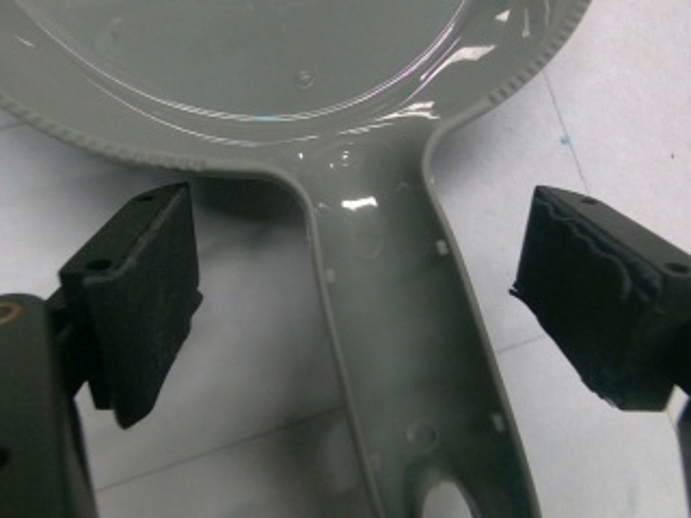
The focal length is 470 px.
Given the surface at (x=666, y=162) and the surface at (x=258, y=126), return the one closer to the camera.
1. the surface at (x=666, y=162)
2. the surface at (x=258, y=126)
2

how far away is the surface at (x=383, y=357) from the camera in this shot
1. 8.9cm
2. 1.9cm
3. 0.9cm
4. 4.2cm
1

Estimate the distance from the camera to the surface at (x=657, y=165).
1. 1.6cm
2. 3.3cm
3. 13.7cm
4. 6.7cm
3

